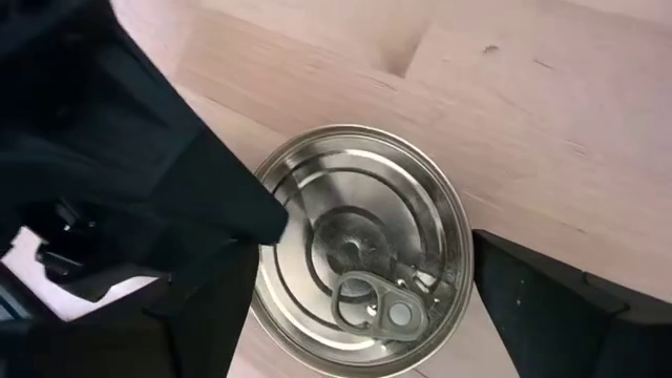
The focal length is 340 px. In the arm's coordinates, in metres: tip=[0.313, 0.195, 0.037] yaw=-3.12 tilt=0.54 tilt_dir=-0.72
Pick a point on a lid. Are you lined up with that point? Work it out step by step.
Lid: at (361, 252)
Spot straight below the gripper: (378, 240)
Gap right in the picture ≈ -0.006 m
Gap up in the picture ≈ -0.005 m
Picture right, in the arm's axes = (cos(yaw), sin(yaw)) = (cos(-3.12), sin(-3.12)) = (-1.000, -0.022)
Picture up, in the arm's axes = (-sin(yaw), cos(yaw)) = (0.022, -1.000)
Move = gap right × picture right + gap up × picture up = -0.006 × (-1.000, -0.022) + (-0.005) × (0.022, -1.000) = (0.006, 0.005) m
Target = tip + move = (0.313, 0.195) + (0.006, 0.005) = (0.319, 0.200) m
Distance to move = √(0.006² + 0.005²) = 0.008 m
Lined up (within 0.02 m)? 0.008 < 0.02, so yes
